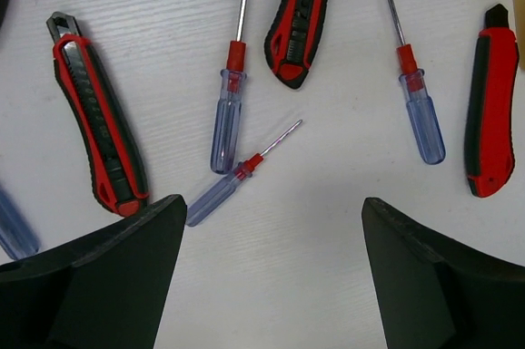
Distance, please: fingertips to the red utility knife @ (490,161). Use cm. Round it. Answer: 24 cm
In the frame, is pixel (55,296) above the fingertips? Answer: no
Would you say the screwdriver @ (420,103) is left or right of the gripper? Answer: right
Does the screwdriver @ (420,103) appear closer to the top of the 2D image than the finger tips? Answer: yes
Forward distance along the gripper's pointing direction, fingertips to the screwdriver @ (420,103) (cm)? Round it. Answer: 14 cm
